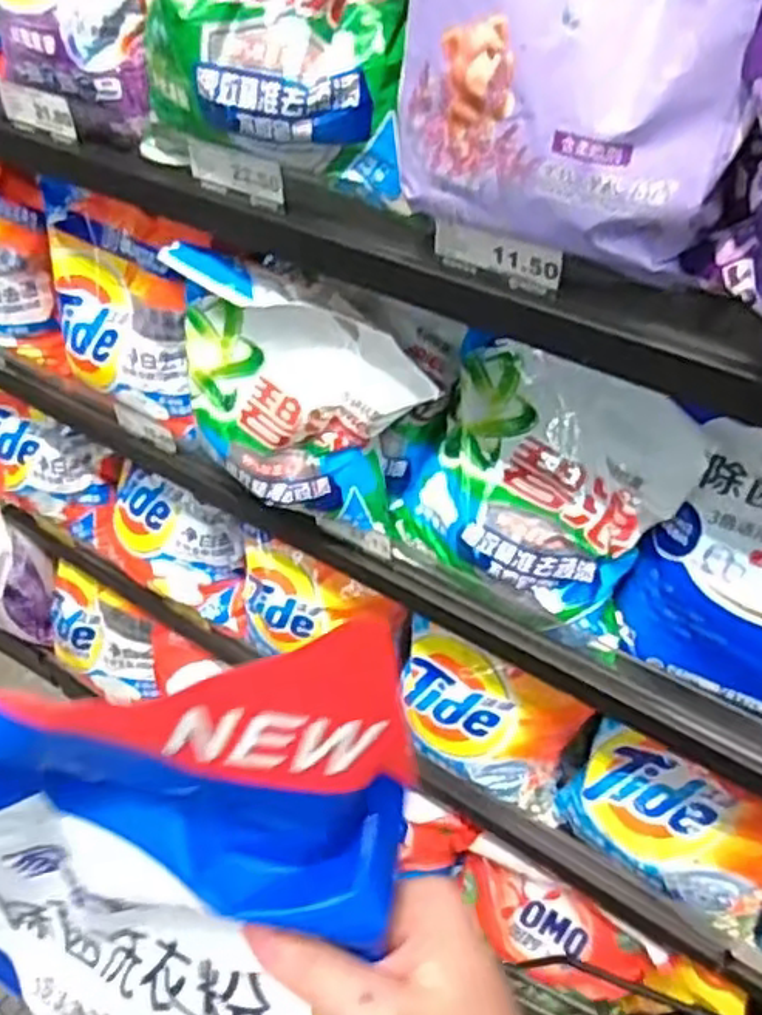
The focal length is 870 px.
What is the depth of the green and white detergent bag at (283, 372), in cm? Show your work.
Edges: (187, 295), (441, 396)
Physical size: about 24.5 cm
Size in the image = sqrt((441 - 187)^2 + (396 - 295)^2) = 273 px
Depth = focal length * physical size / size in the image = 870 * 24.5 / 273 = 78.1 cm
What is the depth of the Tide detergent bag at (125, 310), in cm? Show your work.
Edges: (42, 179), (190, 439)
Physical size: about 31.8 cm
Size in the image = sqrt((190 - 42)^2 + (439 - 179)^2) = 299 px
Depth = focal length * physical size / size in the image = 870 * 31.8 / 299 = 92.5 cm
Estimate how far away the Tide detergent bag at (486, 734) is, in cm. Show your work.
Edges: (416, 616), (554, 826)
Physical size: about 28.3 cm
Size in the image = sqrt((554 - 416)^2 + (826 - 616)^2) = 251 px
Depth = focal length * physical size / size in the image = 870 * 28.3 / 251 = 98.1 cm
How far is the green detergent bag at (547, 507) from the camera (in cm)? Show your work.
Edges: (408, 426), (636, 547)
Physical size: about 22.2 cm
Size in the image = sqrt((636 - 408)^2 + (547 - 426)^2) = 258 px
Depth = focal length * physical size / size in the image = 870 * 22.2 / 258 = 74.9 cm
